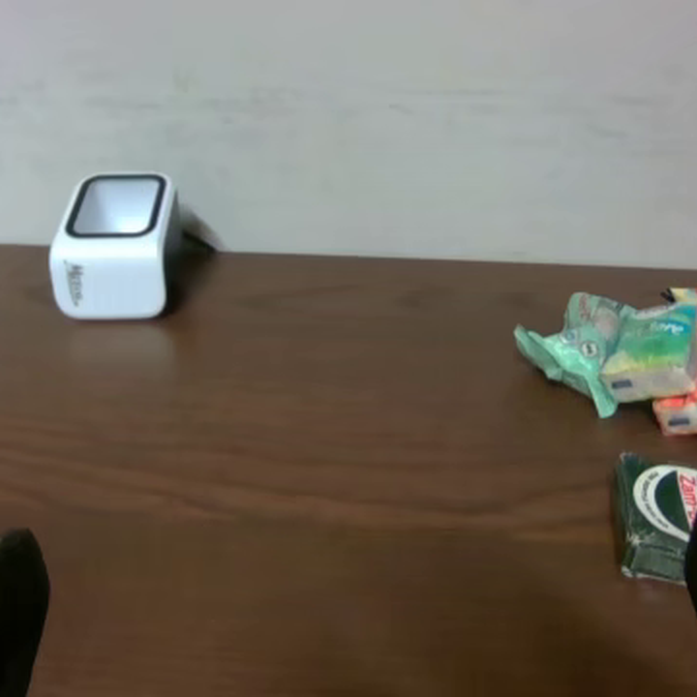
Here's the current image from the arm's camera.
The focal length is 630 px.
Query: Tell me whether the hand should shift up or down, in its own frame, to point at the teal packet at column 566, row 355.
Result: Down.
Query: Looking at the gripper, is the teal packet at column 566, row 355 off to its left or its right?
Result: Right.
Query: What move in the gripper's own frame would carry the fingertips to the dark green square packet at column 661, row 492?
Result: 15.4 cm to the right, 12.6 cm down, 18.5 cm forward.
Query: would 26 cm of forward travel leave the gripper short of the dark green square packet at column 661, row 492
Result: No.
